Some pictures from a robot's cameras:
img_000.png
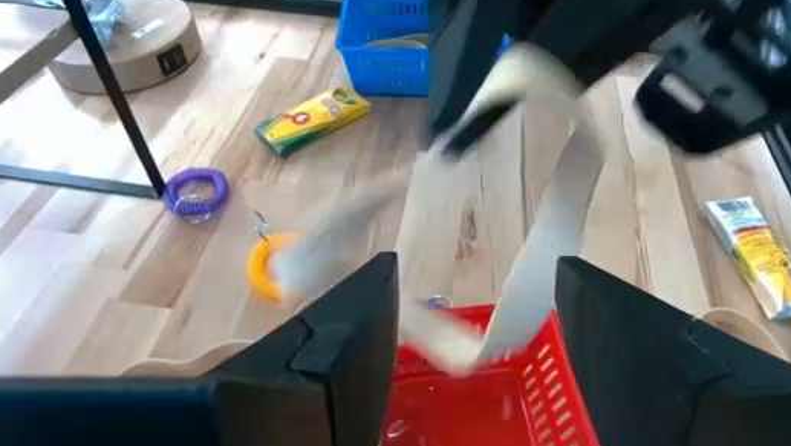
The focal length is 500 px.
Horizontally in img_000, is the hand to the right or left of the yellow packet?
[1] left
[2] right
1

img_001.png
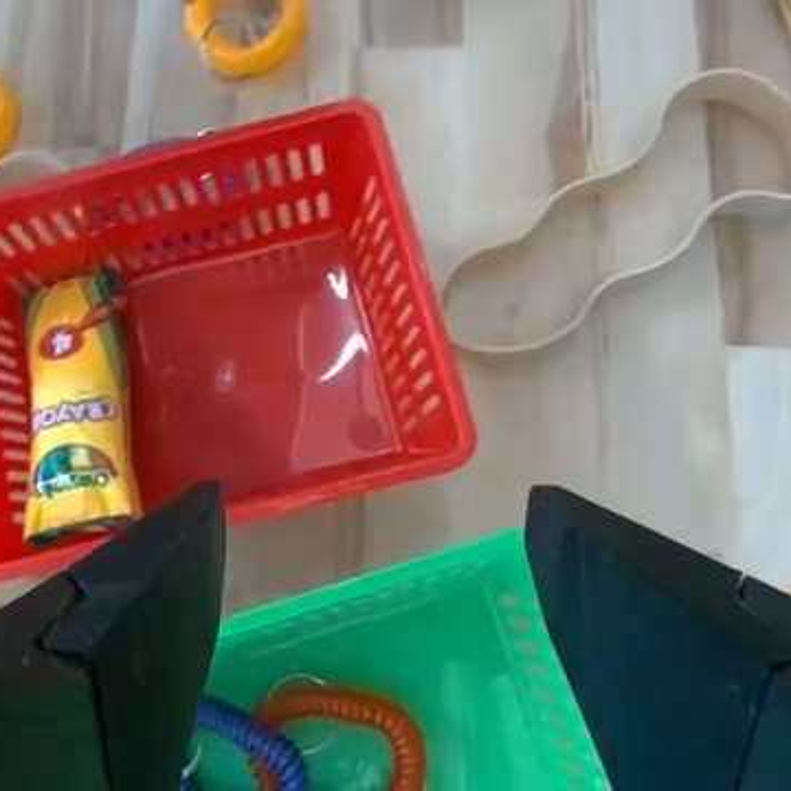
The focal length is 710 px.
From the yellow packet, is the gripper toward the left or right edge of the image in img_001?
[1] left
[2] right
2

